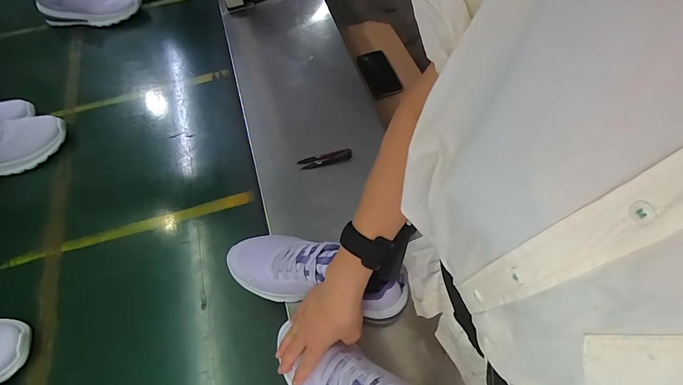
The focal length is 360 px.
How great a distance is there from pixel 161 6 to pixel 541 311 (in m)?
1.072

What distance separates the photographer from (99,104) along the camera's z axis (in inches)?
30.19

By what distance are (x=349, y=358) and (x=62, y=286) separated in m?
0.494

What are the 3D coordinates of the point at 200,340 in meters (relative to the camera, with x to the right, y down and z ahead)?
(-0.218, 0.229, 0.558)

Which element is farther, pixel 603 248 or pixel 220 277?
pixel 220 277

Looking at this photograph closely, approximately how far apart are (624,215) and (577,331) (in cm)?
7.0

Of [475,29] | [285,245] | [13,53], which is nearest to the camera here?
[475,29]

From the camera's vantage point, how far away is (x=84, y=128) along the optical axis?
2.479ft

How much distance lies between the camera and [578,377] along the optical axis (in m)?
0.199

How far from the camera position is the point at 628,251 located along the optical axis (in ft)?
0.553

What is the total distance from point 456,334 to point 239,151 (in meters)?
0.549

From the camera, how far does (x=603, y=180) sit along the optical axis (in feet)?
0.561

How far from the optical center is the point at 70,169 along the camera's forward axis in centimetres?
72.1

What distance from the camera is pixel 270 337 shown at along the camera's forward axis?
1.812 feet

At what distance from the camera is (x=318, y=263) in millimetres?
467

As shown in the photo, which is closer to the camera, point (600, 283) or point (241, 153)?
point (600, 283)

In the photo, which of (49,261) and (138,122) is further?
(138,122)

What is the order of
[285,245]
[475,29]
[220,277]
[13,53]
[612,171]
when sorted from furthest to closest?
[13,53] → [220,277] → [285,245] → [475,29] → [612,171]

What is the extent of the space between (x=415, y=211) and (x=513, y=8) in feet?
0.604

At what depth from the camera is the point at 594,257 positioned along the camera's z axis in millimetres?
183

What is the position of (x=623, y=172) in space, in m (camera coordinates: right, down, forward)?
(0.129, -0.009, 0.164)

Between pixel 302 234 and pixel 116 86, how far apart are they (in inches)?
23.54

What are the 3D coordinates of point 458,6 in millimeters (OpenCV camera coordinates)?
(69, -109, 210)
